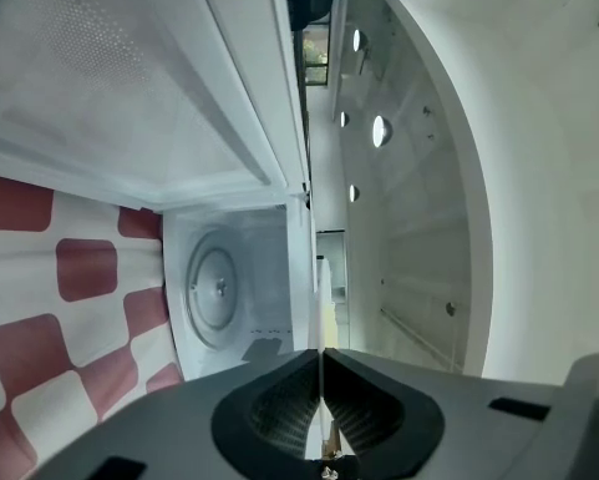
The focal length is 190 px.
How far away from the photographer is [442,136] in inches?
99.35

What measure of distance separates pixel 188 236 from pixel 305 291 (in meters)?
0.216

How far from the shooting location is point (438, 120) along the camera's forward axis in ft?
8.220

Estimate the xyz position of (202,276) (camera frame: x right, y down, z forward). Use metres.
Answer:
(-0.177, 0.063, 0.321)

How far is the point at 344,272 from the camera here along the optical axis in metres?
5.903

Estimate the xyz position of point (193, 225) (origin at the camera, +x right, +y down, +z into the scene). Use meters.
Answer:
(-0.185, -0.028, 0.311)

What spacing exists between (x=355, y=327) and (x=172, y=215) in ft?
19.187

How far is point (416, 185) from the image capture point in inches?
142.01

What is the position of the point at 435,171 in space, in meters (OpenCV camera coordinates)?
(2.476, -1.322, 2.923)

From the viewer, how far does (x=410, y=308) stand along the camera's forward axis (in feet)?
12.714

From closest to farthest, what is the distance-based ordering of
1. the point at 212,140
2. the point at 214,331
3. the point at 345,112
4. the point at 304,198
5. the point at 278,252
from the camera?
the point at 212,140 < the point at 304,198 < the point at 214,331 < the point at 278,252 < the point at 345,112

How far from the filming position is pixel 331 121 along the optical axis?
549.2 centimetres

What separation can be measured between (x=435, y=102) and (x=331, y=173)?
11.248ft

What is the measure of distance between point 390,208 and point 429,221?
175.4cm

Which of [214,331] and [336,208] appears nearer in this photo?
[214,331]

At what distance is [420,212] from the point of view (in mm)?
3556

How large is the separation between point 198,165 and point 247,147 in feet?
0.236

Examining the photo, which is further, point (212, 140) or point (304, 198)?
point (304, 198)

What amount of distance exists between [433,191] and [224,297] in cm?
391.6

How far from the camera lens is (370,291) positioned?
5269mm

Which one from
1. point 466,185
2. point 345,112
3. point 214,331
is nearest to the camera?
point 214,331

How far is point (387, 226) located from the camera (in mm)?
5152

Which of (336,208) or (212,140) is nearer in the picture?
(212,140)
